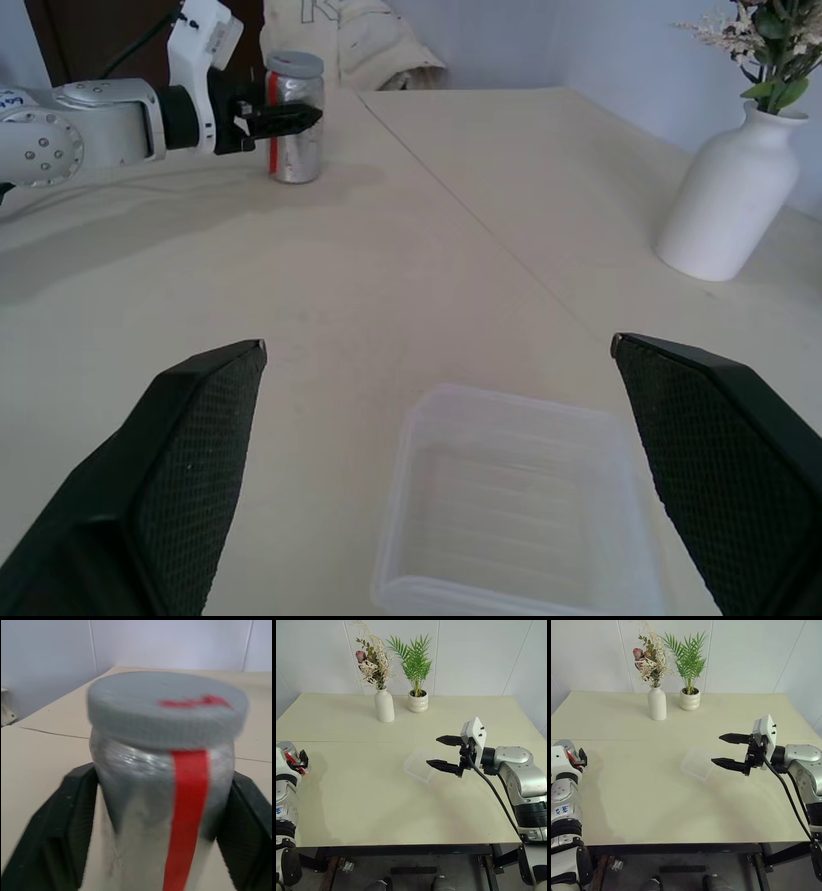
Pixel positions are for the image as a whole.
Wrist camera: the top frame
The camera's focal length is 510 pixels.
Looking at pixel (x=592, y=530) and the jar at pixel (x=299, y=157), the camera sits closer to pixel (x=592, y=530).
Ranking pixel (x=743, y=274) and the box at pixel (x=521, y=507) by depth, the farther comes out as pixel (x=743, y=274).
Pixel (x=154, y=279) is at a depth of 35 cm.
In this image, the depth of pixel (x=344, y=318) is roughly 34 cm.
